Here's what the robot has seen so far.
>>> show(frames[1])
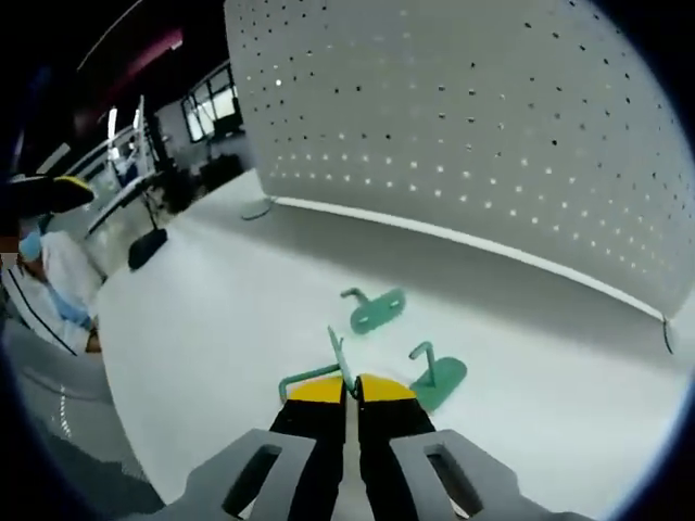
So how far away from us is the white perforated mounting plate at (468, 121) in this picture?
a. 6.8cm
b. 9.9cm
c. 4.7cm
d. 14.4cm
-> d
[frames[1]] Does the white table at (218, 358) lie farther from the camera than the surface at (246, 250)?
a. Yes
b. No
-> b
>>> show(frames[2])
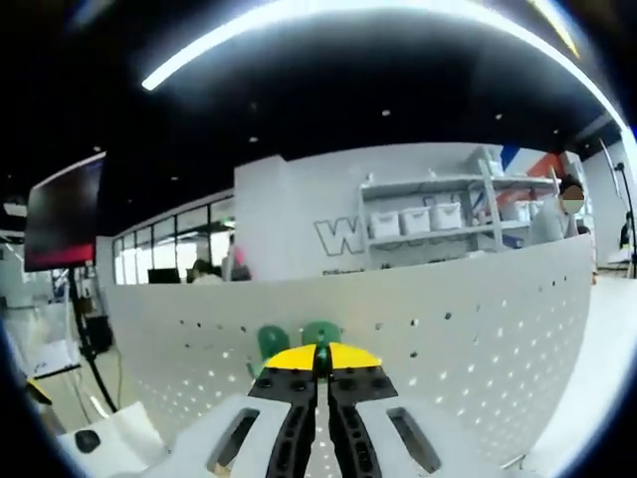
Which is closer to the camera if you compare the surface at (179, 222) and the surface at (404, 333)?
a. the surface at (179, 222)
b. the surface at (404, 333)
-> b
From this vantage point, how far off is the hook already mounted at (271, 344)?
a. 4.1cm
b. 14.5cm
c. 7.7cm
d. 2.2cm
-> b
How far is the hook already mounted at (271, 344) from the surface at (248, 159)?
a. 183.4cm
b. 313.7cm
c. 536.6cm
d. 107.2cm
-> b
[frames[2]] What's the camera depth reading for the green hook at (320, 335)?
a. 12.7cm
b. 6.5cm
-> a
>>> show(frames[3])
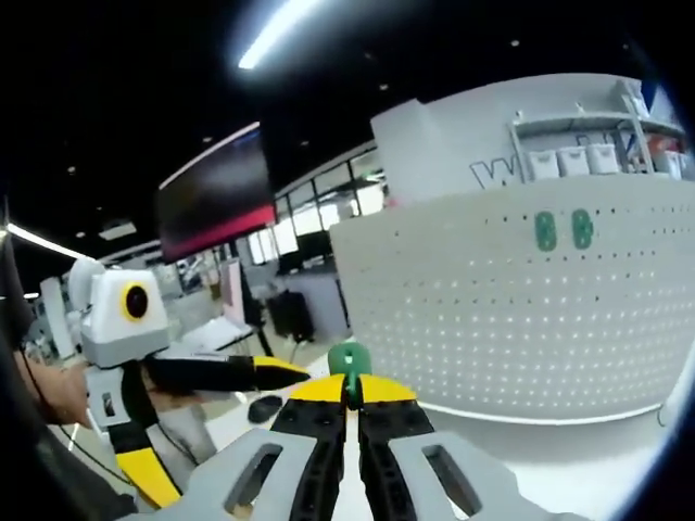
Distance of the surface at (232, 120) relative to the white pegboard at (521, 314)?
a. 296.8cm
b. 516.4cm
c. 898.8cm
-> a
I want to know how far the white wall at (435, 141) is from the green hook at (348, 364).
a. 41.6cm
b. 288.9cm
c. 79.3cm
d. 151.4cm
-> b
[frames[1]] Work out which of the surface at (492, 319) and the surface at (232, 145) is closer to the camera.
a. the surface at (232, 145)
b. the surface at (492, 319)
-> b
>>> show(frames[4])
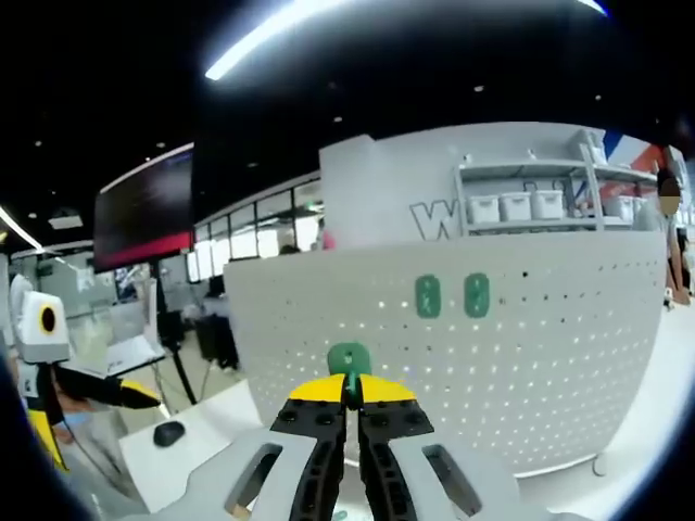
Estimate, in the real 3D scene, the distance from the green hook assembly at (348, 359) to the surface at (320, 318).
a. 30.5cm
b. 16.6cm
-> b
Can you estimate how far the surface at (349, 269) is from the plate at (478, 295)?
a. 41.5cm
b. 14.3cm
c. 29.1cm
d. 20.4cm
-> b
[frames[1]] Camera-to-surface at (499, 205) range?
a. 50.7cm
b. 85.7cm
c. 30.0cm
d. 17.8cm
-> d
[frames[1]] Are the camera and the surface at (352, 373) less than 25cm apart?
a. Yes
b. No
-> a
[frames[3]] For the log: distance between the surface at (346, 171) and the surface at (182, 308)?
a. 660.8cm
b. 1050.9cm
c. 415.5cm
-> c
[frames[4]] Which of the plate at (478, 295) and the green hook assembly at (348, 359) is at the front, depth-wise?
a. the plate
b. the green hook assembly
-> b
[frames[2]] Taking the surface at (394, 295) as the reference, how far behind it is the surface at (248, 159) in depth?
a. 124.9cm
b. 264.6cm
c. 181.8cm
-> b
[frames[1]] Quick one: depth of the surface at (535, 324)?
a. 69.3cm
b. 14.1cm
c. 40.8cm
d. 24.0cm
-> b
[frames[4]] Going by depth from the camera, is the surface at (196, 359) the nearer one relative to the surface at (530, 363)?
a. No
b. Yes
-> a
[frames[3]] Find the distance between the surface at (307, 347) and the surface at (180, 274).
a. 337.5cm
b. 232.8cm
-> a
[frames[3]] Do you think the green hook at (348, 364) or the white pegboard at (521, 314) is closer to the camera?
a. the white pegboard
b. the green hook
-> b
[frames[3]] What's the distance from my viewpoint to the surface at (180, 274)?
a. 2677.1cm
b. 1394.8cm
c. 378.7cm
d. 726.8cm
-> c
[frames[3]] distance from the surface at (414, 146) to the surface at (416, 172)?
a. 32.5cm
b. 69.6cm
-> a
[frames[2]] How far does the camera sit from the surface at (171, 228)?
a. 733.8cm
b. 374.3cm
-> b
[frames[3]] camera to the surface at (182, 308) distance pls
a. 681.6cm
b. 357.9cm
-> b
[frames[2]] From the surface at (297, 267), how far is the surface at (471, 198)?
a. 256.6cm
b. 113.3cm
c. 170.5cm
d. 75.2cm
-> a
